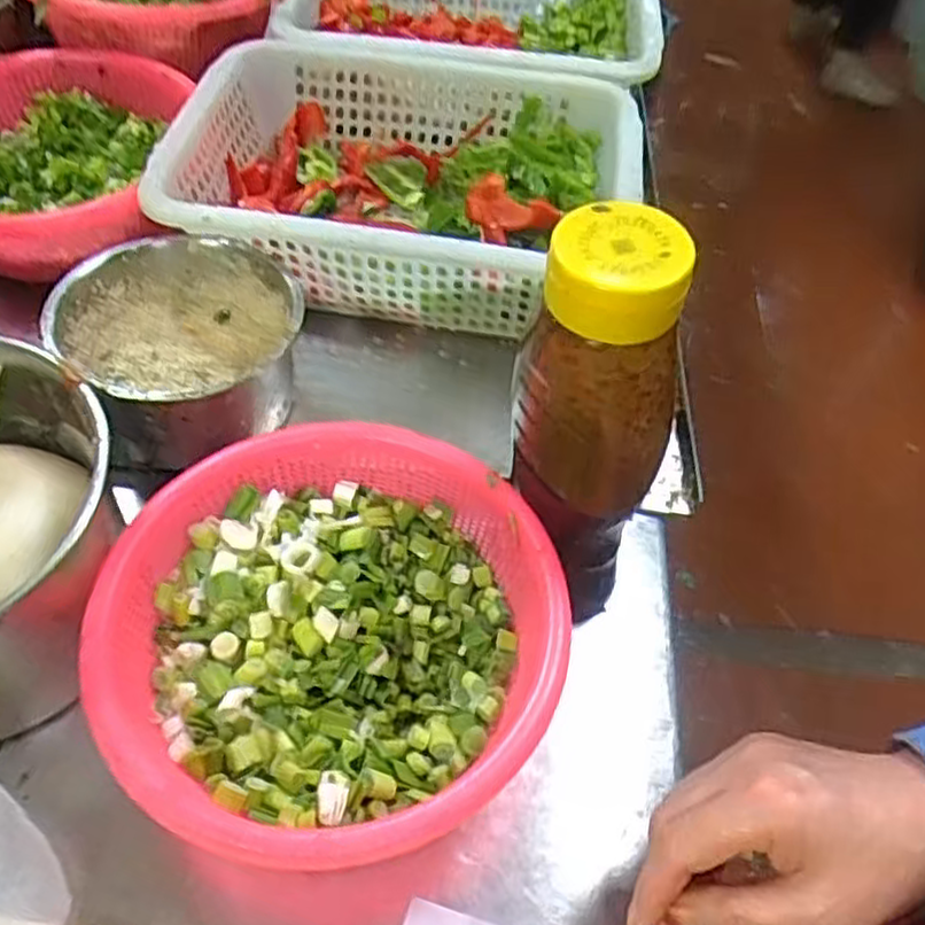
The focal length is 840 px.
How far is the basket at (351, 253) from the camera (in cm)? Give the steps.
Edges: (161, 142), (642, 199)
True size ≈ 33.7 cm
Size in pixels = √((642 − 161)² + (199 − 142)²) = 484 px
Depth = focal length × true size ÷ size in pixels = 840 × 33.7 ÷ 484 = 58.5 cm
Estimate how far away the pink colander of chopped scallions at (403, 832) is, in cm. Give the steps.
Edges: (79, 647), (571, 647)
True size ≈ 23.7 cm
Size in pixels = 571 − 79 = 492 px
Depth = focal length × true size ÷ size in pixels = 840 × 23.7 ÷ 492 = 40.5 cm
